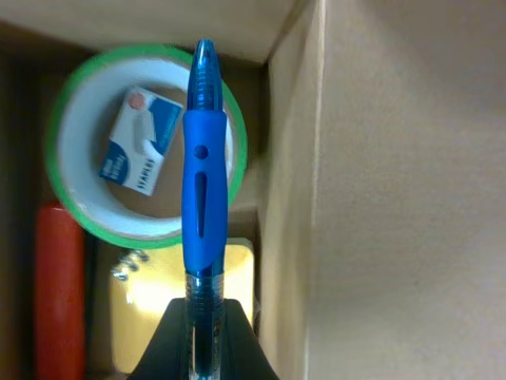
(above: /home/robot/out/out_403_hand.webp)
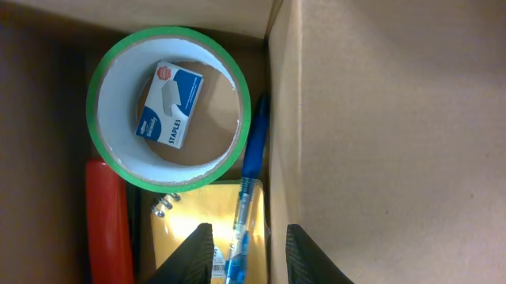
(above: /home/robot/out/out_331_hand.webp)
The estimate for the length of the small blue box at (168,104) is 51 mm.
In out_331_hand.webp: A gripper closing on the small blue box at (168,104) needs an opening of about 31 mm.
